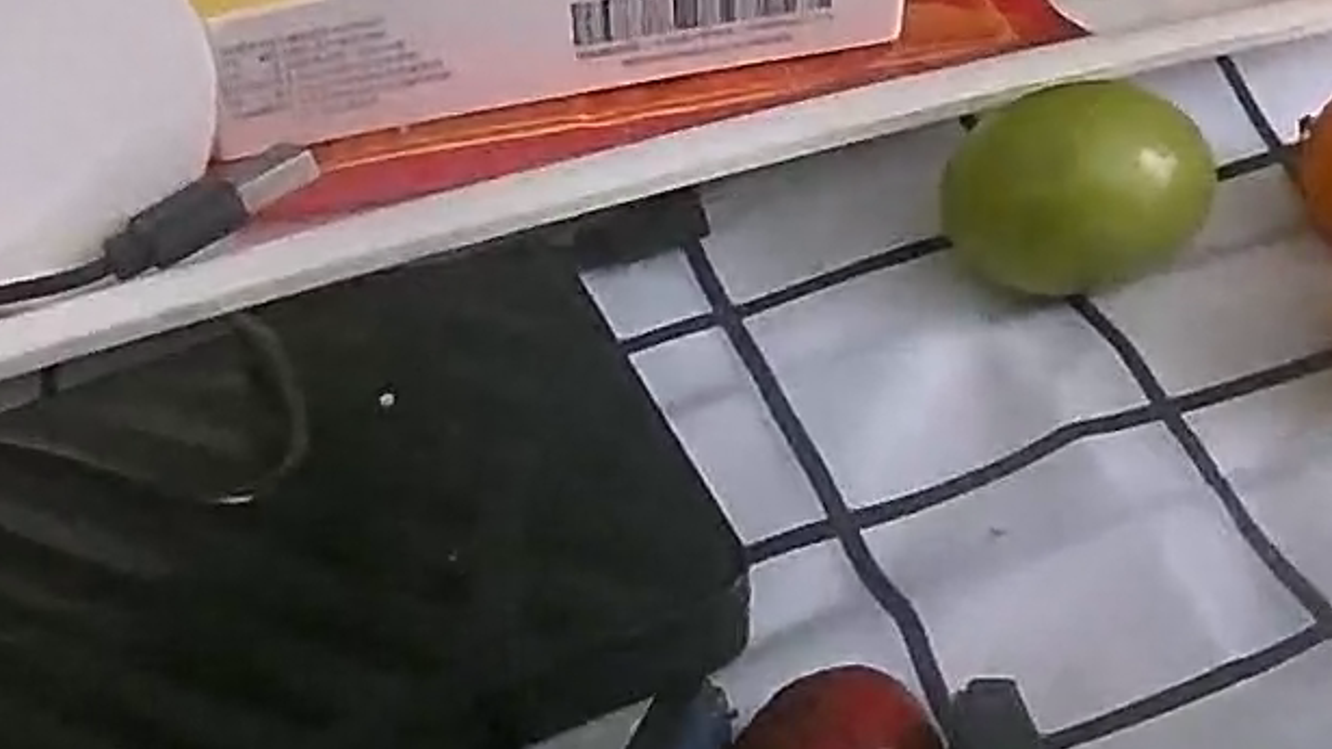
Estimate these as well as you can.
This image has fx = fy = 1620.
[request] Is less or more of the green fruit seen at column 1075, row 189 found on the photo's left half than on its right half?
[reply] less
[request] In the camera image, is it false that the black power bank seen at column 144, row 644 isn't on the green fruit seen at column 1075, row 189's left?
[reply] yes
